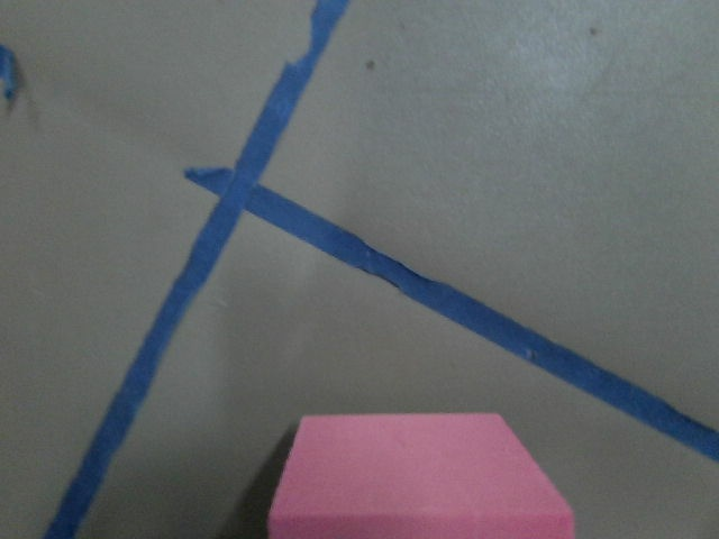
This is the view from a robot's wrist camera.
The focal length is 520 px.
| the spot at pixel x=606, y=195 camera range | 17.2 centimeters |
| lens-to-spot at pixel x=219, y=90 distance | 17.5 centimeters |
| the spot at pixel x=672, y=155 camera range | 17.1 centimeters |
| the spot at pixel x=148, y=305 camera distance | 17.8 centimeters |
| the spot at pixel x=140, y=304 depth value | 17.8 centimeters |
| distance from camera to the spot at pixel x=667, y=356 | 17.3 centimeters |
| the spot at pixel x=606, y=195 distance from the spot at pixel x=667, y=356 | 5.7 centimeters |
